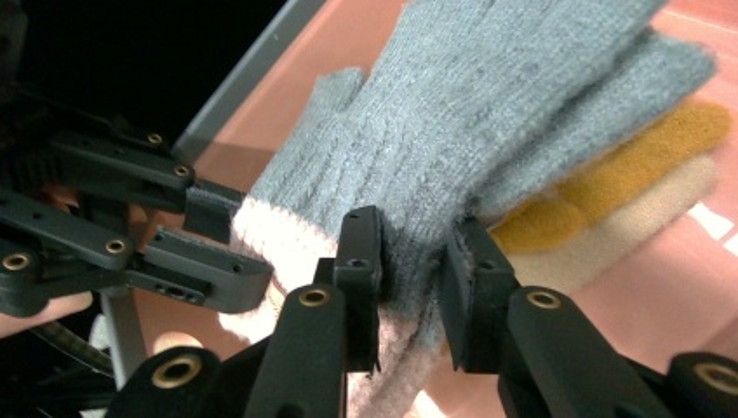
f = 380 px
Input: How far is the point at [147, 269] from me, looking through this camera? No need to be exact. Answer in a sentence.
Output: From the lens, the point at [147, 269] is about 12 cm away.
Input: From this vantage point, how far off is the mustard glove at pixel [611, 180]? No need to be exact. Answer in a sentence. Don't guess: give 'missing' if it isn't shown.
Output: From the lens, the mustard glove at pixel [611, 180] is about 14 cm away.
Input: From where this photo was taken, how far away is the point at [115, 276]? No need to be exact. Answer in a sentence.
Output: In this image, the depth of the point at [115, 276] is roughly 12 cm.
